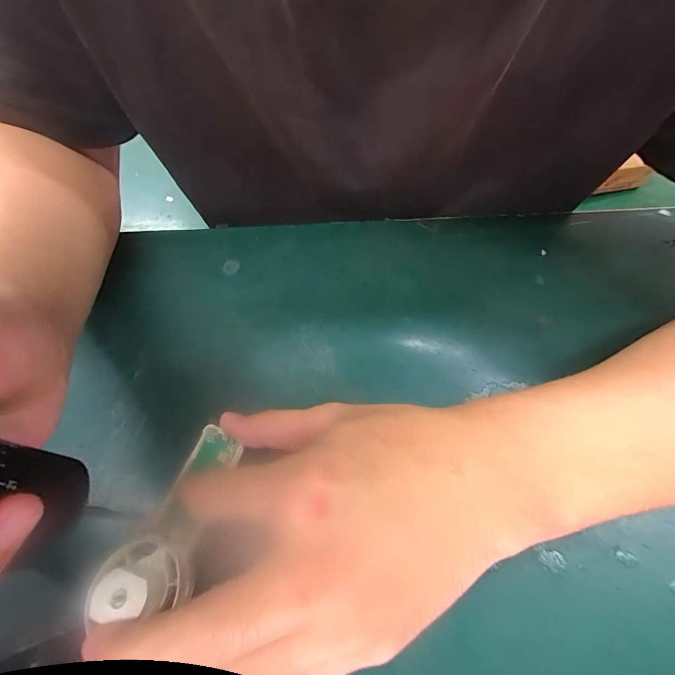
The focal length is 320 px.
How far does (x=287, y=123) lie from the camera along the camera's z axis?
22.0 cm

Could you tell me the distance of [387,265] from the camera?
0.23 meters

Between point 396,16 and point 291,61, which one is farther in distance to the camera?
point 291,61

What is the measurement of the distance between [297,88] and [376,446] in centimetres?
21.7

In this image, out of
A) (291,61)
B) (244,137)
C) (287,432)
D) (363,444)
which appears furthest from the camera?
(244,137)

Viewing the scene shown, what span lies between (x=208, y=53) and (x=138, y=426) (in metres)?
0.23

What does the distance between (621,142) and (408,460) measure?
0.21 meters

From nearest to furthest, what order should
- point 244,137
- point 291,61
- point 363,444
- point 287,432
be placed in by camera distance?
point 363,444 → point 287,432 → point 291,61 → point 244,137

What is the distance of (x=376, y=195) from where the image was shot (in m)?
0.25

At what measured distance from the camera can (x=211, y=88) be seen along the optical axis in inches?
8.23

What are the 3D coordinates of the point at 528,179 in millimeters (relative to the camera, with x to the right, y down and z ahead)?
(133, -110, 223)

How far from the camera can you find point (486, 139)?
0.21 m

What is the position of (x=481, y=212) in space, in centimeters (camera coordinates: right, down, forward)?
(11.6, -10.1, 25.8)

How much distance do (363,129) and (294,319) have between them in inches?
5.26

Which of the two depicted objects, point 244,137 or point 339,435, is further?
point 244,137

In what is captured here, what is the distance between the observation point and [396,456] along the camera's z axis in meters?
0.12

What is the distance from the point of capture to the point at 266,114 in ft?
0.71

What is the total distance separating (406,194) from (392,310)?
100 mm

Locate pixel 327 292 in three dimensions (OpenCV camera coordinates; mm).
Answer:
(-7, -31, 224)

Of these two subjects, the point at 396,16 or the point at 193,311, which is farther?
the point at 193,311

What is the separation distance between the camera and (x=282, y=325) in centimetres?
21.8

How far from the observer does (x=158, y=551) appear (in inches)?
5.81

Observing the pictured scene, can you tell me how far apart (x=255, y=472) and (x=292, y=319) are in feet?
0.40
